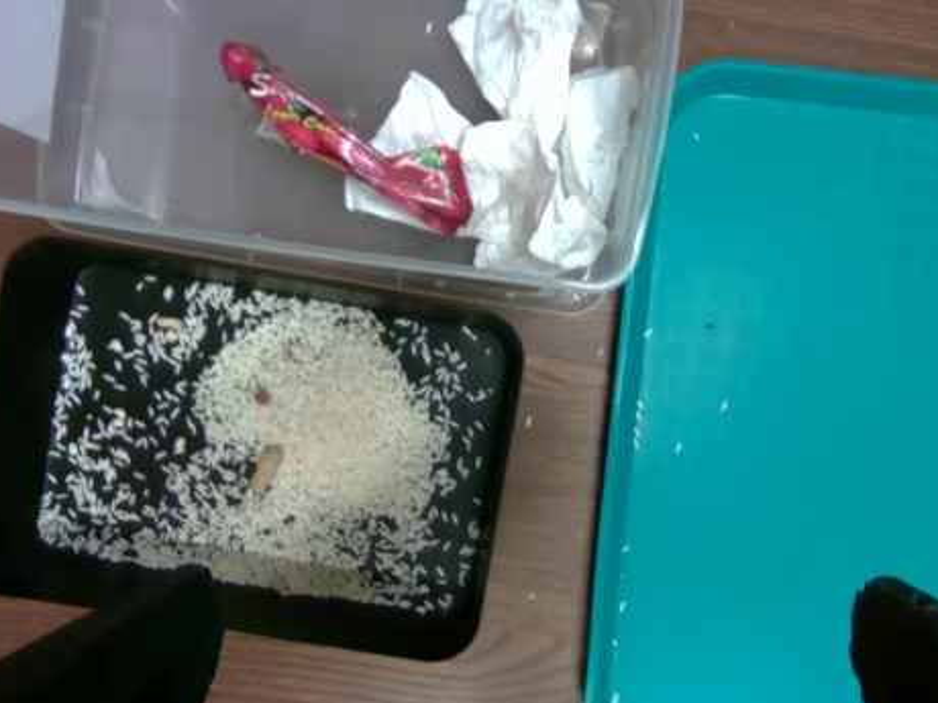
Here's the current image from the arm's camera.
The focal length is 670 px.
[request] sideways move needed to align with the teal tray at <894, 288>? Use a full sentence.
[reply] Seen from the wrist camera, the teal tray at <894, 288> is offset from the fingertips by 20.6 cm right.
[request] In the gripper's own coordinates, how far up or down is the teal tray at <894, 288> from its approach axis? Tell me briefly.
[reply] It's 5.5 cm down in the gripper's frame.
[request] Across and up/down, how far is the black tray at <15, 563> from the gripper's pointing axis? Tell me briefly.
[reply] Move the gripper 29.7 cm left and 19.0 cm down.
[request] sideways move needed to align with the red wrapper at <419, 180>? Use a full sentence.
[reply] Seen from the wrist camera, the red wrapper at <419, 180> is offset from the fingertips by 6.3 cm left.
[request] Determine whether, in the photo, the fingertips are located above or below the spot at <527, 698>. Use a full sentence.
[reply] The fingertips appear above the spot at <527, 698> in the photo.
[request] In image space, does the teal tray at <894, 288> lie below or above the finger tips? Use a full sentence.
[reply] In the frame, the teal tray at <894, 288> is above the finger tips.
